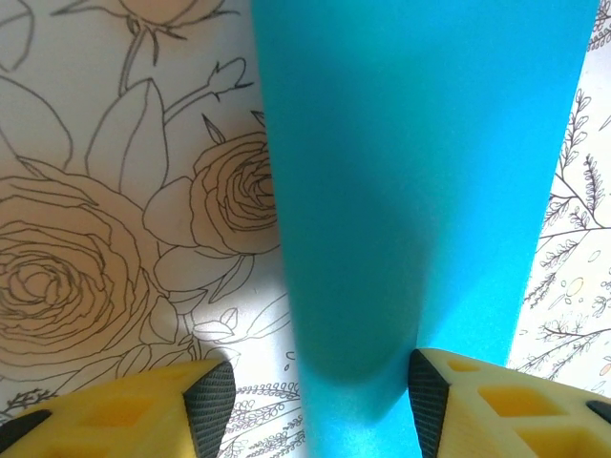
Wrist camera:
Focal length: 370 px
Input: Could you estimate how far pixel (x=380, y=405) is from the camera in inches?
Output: 4
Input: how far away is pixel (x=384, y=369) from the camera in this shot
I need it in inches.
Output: 4
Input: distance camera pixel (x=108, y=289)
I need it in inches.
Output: 3
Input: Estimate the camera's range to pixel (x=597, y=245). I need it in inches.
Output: 5
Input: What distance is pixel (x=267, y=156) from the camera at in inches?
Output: 3
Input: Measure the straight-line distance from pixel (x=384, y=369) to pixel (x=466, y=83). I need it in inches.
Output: 3
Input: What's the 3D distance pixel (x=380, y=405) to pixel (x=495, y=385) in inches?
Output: 2
